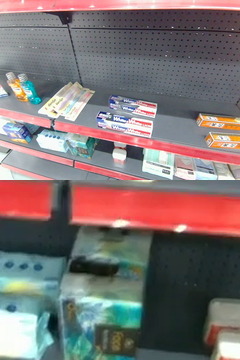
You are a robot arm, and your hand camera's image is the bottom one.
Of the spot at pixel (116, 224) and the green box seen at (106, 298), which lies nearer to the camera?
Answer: spot at pixel (116, 224)
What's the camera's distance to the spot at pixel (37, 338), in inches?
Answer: 27.6
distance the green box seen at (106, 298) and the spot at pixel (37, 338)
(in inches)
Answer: 6.9
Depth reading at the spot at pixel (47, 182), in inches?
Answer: 17.9
